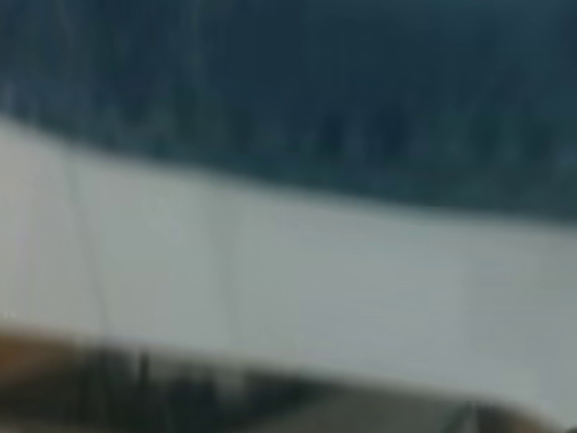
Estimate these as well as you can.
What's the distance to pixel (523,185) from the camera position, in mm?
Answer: Around 318 mm.
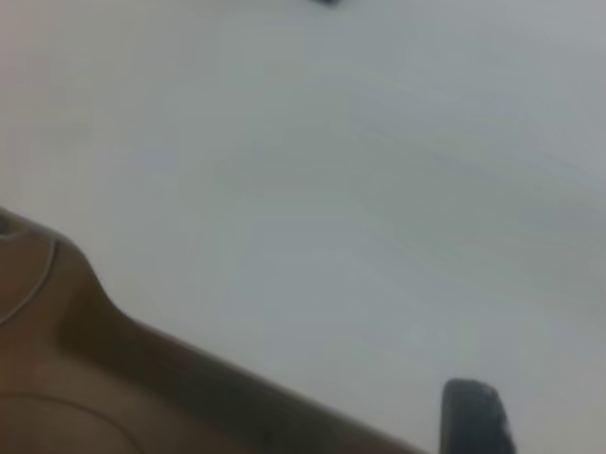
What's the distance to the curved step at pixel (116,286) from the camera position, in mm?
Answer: Around 428 mm.
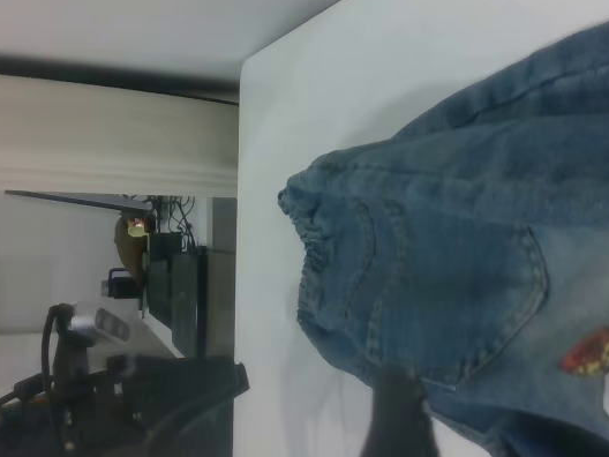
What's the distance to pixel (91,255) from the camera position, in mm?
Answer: Around 3079 mm.
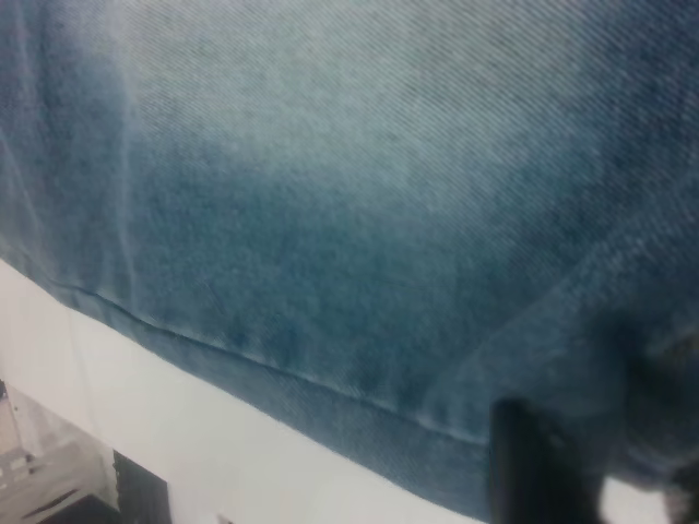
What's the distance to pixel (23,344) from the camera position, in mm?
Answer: Around 358 mm.
